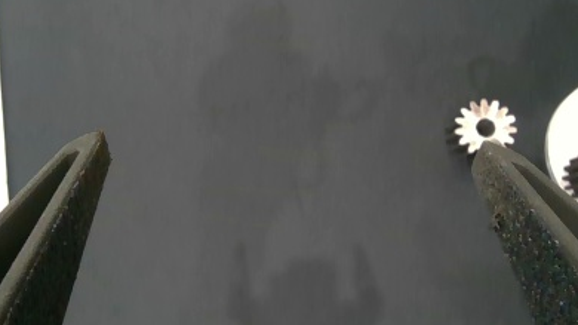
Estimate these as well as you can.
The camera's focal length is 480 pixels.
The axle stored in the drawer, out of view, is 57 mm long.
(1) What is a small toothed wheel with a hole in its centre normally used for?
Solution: It is a gear, used to pass rotation from one part of a mechanism to another.
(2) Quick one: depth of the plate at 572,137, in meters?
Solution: 0.440
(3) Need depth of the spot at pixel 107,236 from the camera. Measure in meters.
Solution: 0.450
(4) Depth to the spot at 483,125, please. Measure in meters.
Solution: 0.431
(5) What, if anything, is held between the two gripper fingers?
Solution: Nothing is gripped between the fingers, which are wide open.
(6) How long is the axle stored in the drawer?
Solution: 57 mm
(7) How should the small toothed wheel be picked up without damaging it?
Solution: Grip it gently by its outer edges so the teeth aren't bent or chipped.
